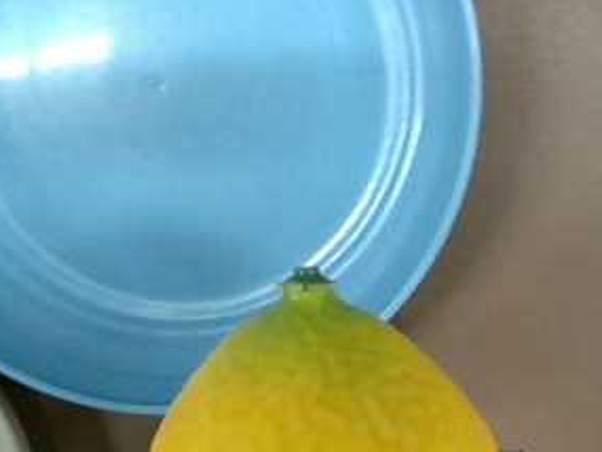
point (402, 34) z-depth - 9 in.
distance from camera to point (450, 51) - 9 in.
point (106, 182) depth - 11 in.
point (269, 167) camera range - 10 in.
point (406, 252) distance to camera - 9 in.
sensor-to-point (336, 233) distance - 10 in.
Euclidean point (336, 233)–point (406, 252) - 1 in.
